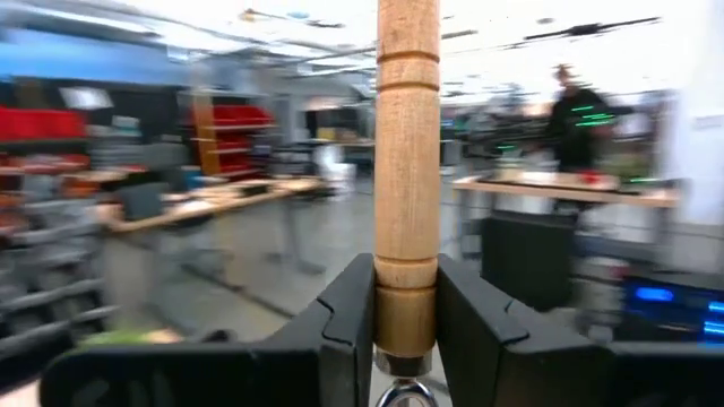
- the spot at <566, 263> z distance from camera: 2.1m
- the spot at <703, 294> z distance from camera: 1.7m
- the spot at <97, 124> z distance from camera: 4.0m
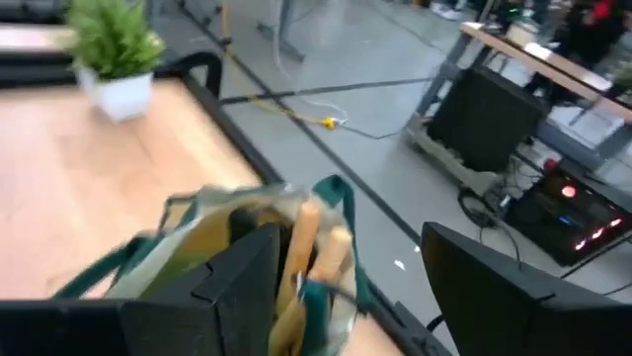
- the spot at <545, 106> z distance from camera: 1.8m
- the spot at <272, 100> z distance from camera: 2.3m
- the spot at <74, 87> z distance from camera: 0.5m
